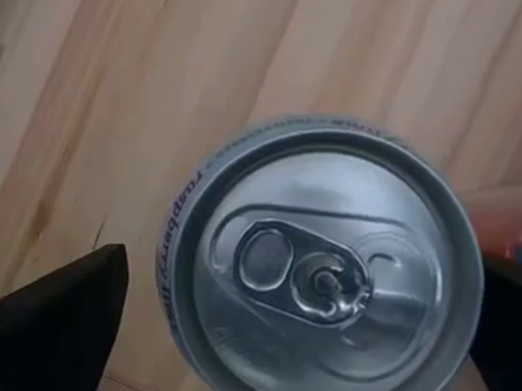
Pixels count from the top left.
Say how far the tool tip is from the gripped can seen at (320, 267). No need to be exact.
about 0.03 meters
